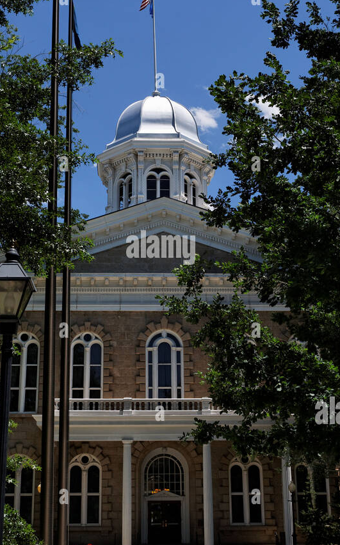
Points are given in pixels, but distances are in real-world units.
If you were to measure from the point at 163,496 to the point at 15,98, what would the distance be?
1879cm

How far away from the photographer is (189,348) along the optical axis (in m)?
29.9

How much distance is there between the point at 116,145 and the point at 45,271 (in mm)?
29702

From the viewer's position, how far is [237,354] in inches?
538

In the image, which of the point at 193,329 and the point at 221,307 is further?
the point at 193,329

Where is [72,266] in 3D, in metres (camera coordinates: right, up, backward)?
(-1.75, 0.11, -12.79)

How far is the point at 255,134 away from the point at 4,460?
23.5 feet

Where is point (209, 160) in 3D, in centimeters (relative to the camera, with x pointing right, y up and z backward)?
(85, 245, -1566)

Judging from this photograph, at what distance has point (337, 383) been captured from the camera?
40.1ft

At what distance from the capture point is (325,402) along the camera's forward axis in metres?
11.7

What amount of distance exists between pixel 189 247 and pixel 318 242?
20587 millimetres

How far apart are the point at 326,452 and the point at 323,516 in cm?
871

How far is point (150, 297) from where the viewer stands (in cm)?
3008

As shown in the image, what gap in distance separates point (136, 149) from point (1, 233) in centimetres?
2980

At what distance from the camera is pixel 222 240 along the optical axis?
3106 cm

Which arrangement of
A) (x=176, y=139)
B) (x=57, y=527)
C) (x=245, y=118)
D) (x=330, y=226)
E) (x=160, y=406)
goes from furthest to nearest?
(x=176, y=139) > (x=160, y=406) > (x=57, y=527) > (x=245, y=118) > (x=330, y=226)

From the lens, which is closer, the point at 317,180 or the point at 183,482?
the point at 317,180

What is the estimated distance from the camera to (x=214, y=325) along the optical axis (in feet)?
47.8

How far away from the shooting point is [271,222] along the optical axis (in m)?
12.2

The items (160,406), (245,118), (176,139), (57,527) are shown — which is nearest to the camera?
(245,118)

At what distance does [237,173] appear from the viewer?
13.2m

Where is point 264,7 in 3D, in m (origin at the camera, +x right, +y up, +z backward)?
(1.89, 5.33, -14.46)

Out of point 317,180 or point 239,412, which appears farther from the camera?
point 239,412
